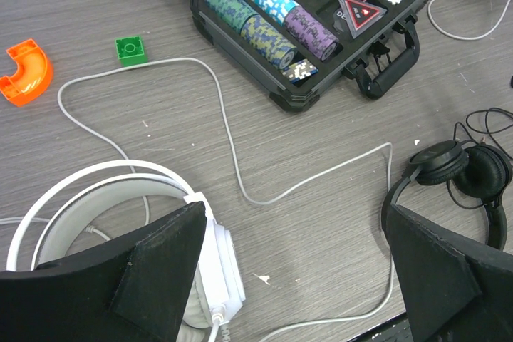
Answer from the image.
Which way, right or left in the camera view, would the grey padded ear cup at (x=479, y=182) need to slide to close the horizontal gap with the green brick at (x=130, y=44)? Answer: left
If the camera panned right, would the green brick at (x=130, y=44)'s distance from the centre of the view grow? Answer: yes
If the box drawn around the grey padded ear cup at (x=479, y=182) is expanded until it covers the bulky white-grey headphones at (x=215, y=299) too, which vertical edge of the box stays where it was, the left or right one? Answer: right
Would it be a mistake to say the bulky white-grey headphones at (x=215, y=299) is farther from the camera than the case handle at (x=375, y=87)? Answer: yes
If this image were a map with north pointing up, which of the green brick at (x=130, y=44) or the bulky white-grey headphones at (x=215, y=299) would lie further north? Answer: the green brick
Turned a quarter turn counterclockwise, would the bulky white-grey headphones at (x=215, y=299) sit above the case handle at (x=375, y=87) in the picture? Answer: no
